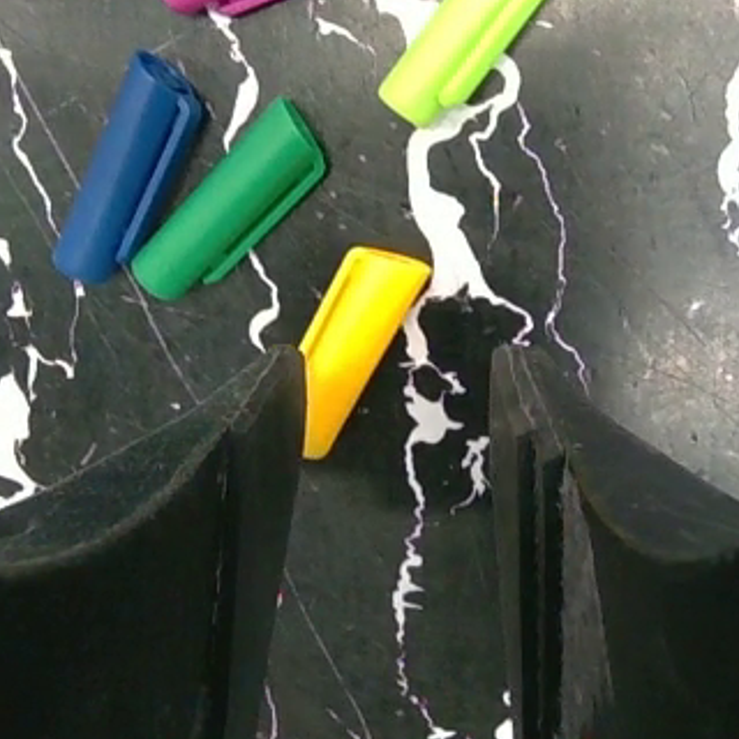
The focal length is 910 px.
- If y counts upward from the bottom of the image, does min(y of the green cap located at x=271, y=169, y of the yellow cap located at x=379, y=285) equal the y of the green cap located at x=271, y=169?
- no
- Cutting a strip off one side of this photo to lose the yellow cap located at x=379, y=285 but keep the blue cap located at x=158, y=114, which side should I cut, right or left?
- right
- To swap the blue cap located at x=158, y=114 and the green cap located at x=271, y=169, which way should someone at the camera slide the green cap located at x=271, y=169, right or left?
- left
